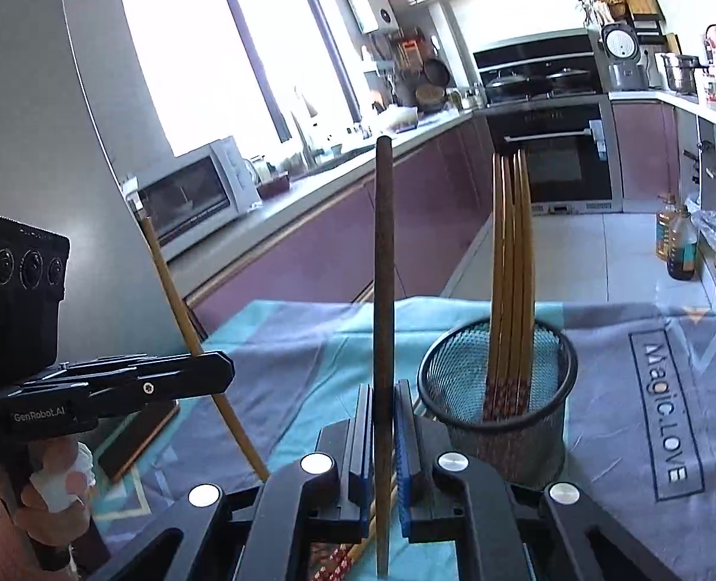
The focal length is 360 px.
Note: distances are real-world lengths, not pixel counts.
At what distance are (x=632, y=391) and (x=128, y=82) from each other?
61.05 inches

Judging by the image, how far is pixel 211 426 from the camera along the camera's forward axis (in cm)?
36.9

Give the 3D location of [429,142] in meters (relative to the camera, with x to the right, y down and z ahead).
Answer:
(0.325, -0.697, 1.577)

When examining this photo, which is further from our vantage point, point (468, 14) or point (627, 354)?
point (468, 14)

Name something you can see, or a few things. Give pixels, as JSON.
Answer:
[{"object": "large window", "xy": [225, 53]}, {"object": "darker chopstick", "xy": [383, 276]}, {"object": "black mesh cup", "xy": [518, 422]}]

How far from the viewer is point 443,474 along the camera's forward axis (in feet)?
0.243

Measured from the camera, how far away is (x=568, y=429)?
8.54 inches

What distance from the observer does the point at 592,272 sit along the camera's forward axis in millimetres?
1484

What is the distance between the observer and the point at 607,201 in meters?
1.845

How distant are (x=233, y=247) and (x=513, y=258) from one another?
70.6cm

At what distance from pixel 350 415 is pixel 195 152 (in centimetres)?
86.3

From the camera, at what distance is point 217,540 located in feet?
0.192

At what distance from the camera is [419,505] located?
2.74 inches

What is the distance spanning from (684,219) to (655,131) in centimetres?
75.1

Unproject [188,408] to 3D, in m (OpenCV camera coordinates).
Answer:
(-0.221, 0.149, 0.414)

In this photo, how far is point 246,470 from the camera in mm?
299

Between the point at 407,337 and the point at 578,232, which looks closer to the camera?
the point at 407,337

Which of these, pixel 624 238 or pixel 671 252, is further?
pixel 624 238
